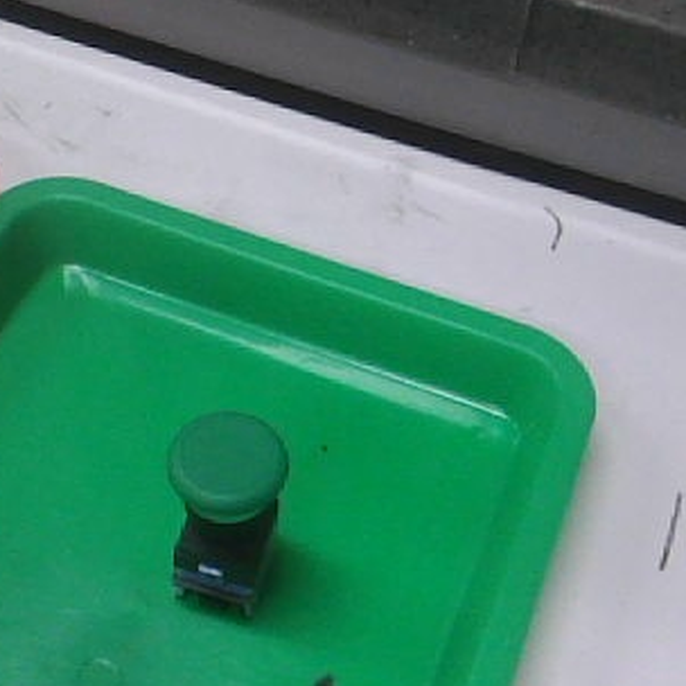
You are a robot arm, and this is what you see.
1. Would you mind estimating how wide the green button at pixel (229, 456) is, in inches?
1.4 inches
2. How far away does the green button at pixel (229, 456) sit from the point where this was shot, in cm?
34.1 centimeters
